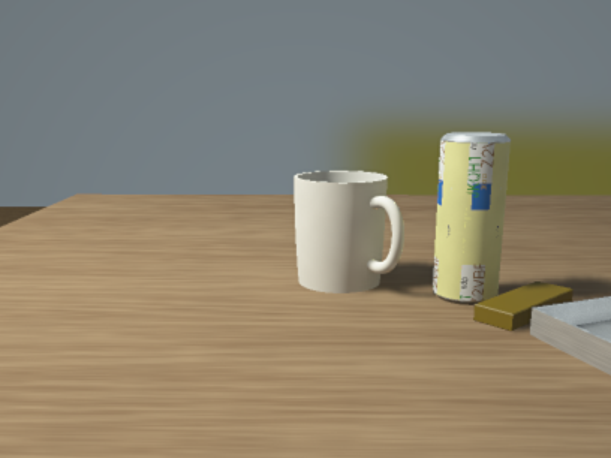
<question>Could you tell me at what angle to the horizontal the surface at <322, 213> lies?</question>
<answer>89 deg.</answer>
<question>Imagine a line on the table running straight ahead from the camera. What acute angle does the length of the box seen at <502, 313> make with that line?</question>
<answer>48 deg.</answer>
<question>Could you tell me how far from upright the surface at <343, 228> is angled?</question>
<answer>2 deg.</answer>
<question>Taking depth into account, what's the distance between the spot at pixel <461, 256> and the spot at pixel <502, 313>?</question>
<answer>2.5 inches.</answer>
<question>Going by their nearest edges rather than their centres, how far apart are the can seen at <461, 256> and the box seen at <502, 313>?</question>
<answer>0.5 inches.</answer>
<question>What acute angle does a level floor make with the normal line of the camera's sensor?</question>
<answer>12 deg.</answer>
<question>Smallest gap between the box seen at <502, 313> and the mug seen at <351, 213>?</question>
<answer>3.0 inches.</answer>
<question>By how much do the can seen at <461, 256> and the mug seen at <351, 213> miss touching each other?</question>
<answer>1.1 inches.</answer>
